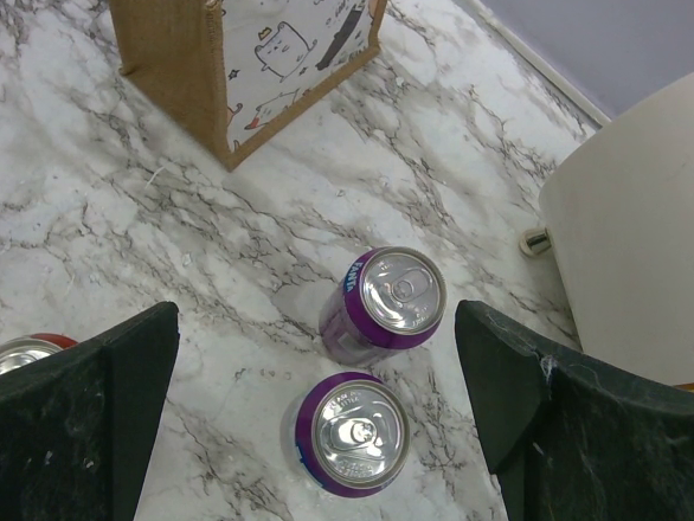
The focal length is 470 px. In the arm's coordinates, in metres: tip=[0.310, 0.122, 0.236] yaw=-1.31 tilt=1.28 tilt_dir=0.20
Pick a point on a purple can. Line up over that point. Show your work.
Purple can: pixel (385, 309)
Where the gripper would land: (264, 389)
Offset right in the picture ≈ 0.059 m
Offset up in the picture ≈ 0.032 m
Picture right, in the arm's axes = (cos(yaw), sin(yaw)) = (cos(-1.31), sin(-1.31)) = (0.258, -0.966)
Picture up, in the arm's axes = (-sin(yaw), cos(yaw)) = (0.966, 0.258)
Move = offset right × picture right + offset up × picture up = 0.059 × (0.258, -0.966) + 0.032 × (0.966, 0.258) = (0.046, -0.049) m
Target = tip + move = (0.310, 0.122) + (0.046, -0.049) = (0.356, 0.073) m
Length of the move = √(0.046² + (-0.049)²) = 0.067 m
Lined up before moving (within 0.02 m)? 0.067 ≥ 0.02, so no
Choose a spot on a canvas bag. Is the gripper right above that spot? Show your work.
Canvas bag: pixel (235, 47)
Where the gripper would land: (264, 389)
Offset right in the picture ≈ -0.039 m
Offset up in the picture ≈ 0.197 m
Picture right, in the arm's axes = (cos(yaw), sin(yaw)) = (cos(-1.31), sin(-1.31)) = (0.258, -0.966)
Picture up, in the arm's axes = (-sin(yaw), cos(yaw)) = (0.966, 0.258)
Move = offset right × picture right + offset up × picture up = -0.039 × (0.258, -0.966) + 0.197 × (0.966, 0.258) = (0.180, 0.088) m
Target = tip + move = (0.310, 0.122) + (0.180, 0.088) = (0.490, 0.210) m
Length of the move = √(0.180² + 0.088²) = 0.200 m
Lined up (within 0.02 m)? 0.200 ≥ 0.02, so no
